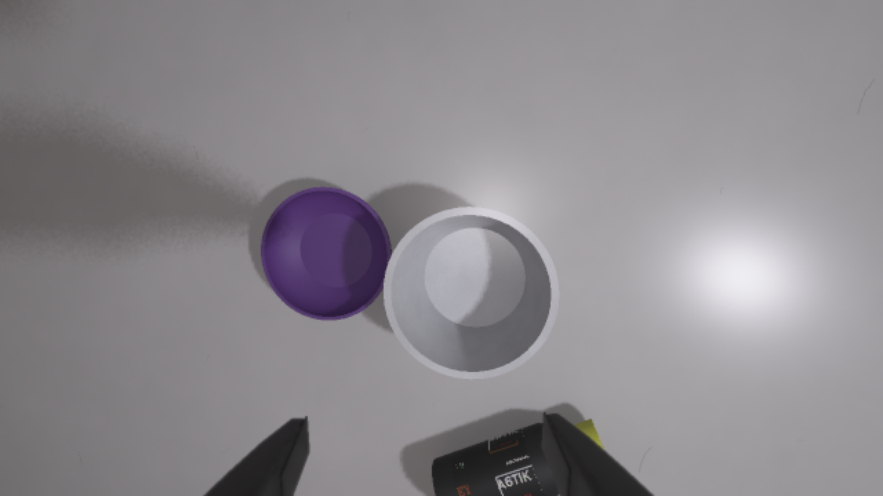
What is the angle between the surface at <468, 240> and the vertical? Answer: 90 deg.
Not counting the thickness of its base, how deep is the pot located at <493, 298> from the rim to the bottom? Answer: 2.2 in.
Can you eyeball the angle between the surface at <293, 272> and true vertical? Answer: 50 deg.
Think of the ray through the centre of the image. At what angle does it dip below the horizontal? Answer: 80 deg.
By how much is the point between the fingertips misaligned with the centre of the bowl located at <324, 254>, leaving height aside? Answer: 4.0 in.
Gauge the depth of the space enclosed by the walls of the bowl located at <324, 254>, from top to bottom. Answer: 0.9 in.
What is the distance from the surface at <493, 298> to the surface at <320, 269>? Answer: 5.1 in.
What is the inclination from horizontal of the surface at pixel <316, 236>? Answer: 0 deg.
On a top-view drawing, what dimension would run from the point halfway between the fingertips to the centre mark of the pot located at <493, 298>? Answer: 0.2 in.
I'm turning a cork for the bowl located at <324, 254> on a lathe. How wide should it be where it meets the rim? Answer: 3.5 in.
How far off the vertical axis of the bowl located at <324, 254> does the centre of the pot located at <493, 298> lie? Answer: 4.1 in.
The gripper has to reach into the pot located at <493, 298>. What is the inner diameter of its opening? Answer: 3.8 in.
